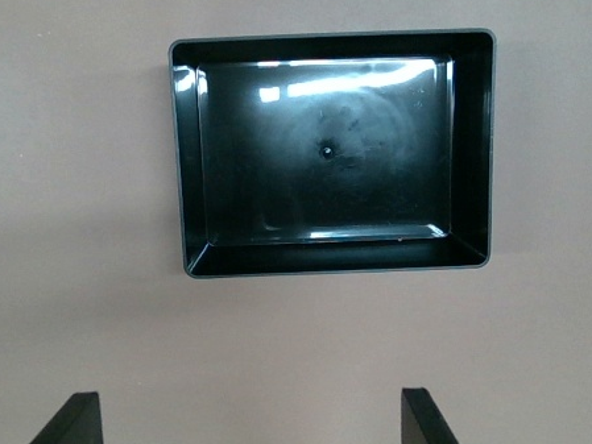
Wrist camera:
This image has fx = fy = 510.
line length pixel (13, 28) to pixel (383, 423) (millimetres) = 659
pixel (52, 272) ↔ pixel (86, 239) distance (millimetres) = 61
pixel (52, 272) distance from viewpoint (millimetres) = 622
pixel (513, 355) depth (millimetres) = 654
point-to-point distance pixel (513, 355)–pixel (15, 74) (millimetres) = 696
